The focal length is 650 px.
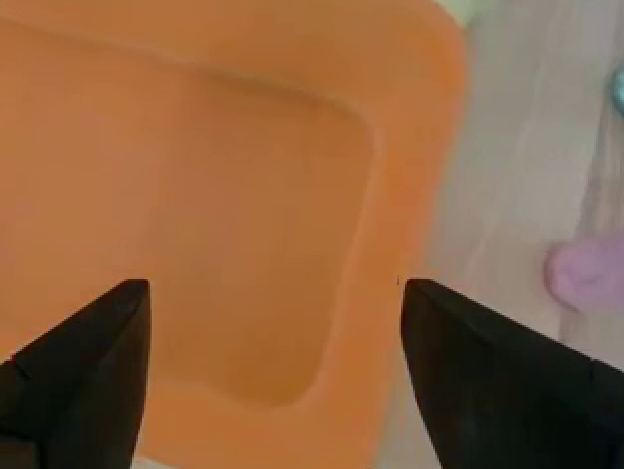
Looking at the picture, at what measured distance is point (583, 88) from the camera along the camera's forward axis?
9.42 inches

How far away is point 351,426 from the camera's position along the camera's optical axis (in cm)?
15.7

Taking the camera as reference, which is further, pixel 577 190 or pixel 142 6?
pixel 577 190

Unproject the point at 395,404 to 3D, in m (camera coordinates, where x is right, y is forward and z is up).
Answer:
(0.026, 0.220, -0.055)

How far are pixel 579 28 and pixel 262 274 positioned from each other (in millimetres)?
143

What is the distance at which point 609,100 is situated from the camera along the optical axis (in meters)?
0.240

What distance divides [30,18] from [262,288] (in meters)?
0.131

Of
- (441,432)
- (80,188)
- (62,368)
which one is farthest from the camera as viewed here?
(80,188)

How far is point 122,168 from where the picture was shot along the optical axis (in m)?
0.222

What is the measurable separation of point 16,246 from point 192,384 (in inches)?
3.07

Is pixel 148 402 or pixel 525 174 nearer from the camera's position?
pixel 148 402

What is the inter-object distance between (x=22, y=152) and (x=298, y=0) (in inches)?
4.52

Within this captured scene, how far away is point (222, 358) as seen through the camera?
217 mm

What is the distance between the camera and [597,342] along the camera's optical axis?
0.229 meters

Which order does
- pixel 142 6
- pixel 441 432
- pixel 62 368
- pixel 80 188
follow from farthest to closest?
pixel 80 188 > pixel 142 6 > pixel 441 432 > pixel 62 368

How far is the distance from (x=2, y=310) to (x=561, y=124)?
20.4 cm

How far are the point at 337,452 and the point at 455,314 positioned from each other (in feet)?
0.242

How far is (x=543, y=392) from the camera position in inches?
2.82

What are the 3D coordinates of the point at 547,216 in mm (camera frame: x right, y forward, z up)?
(78, 232, 6)

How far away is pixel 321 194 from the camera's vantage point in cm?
22.7

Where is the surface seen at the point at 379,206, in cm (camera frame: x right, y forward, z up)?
(2.2, 22.7, 1.0)

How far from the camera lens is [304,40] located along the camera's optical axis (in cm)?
19.7

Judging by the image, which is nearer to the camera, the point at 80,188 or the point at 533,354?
the point at 533,354
